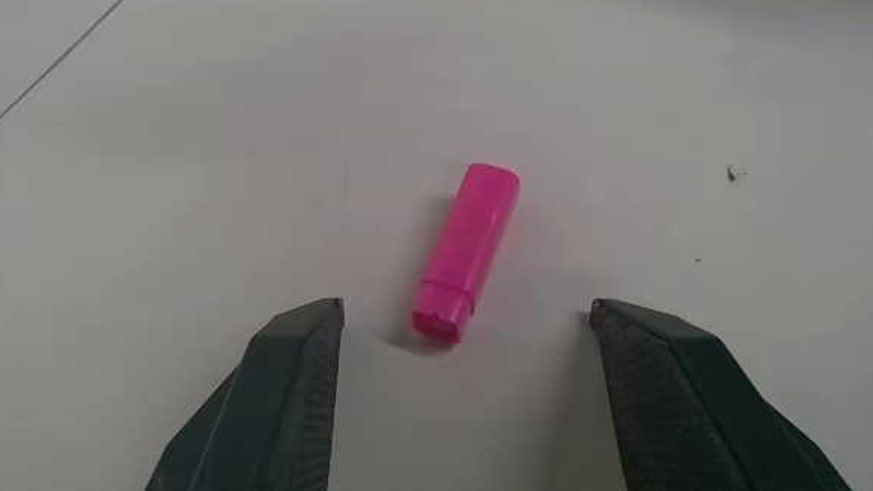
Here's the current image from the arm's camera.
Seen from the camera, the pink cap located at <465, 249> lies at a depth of 9.8 cm.
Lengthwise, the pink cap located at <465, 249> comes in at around 3.4 cm.
